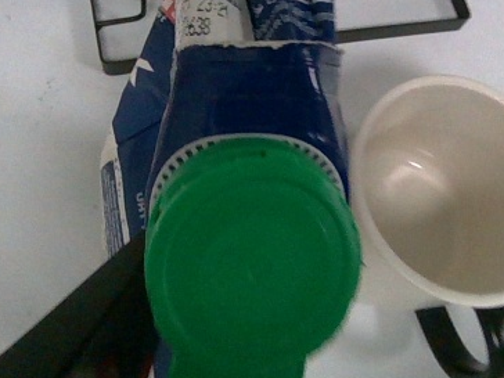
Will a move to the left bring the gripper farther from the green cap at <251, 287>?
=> No
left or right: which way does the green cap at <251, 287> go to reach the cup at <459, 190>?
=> Right
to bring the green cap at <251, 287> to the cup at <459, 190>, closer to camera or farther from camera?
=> Farther
